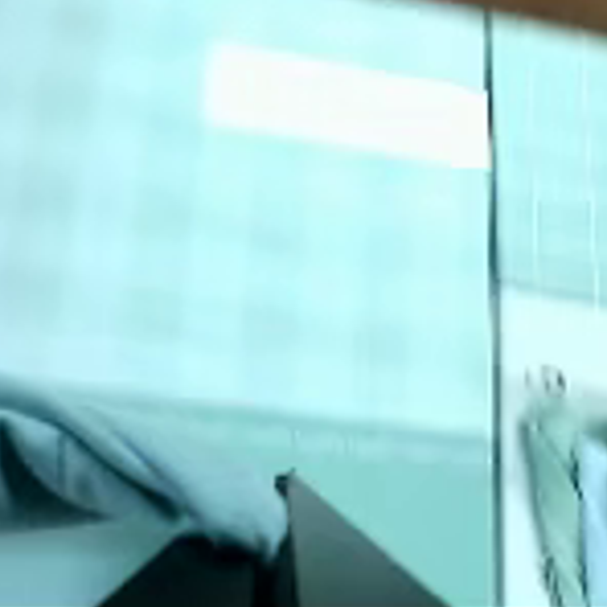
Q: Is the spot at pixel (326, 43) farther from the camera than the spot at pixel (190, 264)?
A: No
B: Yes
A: B
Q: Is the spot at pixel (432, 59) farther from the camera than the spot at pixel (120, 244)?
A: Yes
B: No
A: A
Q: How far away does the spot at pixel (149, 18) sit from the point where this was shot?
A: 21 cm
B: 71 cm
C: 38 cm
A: B
